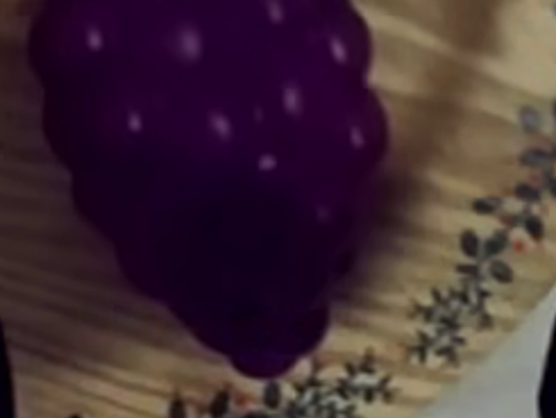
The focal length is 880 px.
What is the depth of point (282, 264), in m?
0.18
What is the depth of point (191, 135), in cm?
16.3
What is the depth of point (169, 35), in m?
0.16
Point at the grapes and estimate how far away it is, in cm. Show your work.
Position in the image: (212, 112)
Edges: (74, 196), (366, 71)
Apparent size = √((366 - 74)² + (196 - 71)²) = 318 px
Real size ≈ 6.3 cm
Distance = focal length · real size / apparent size = 880 · 6.3 / 318 = 17.4 cm
